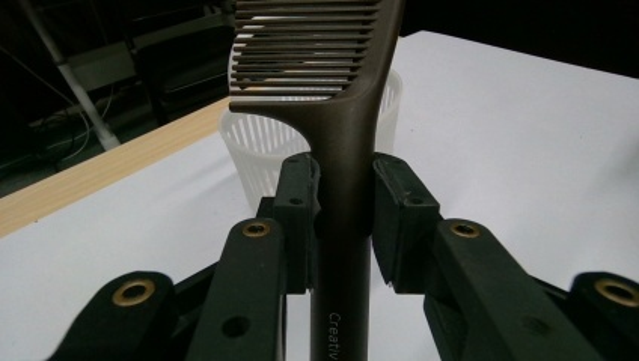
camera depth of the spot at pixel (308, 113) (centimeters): 9.8
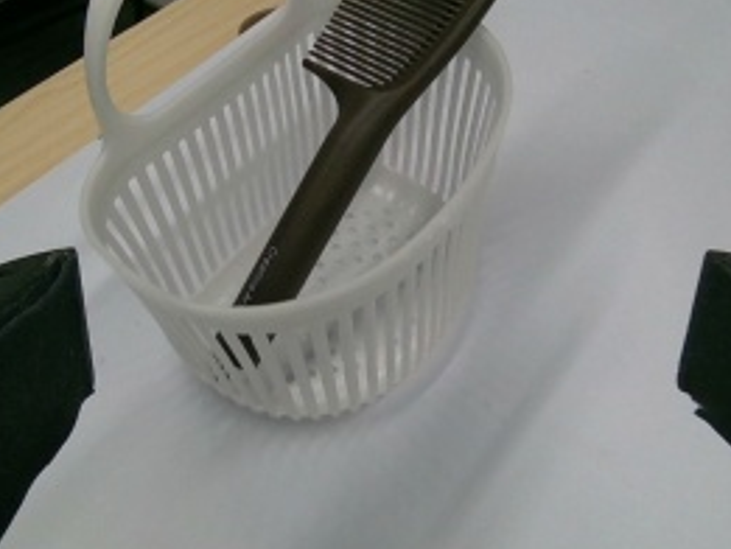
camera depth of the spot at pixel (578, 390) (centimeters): 22.5
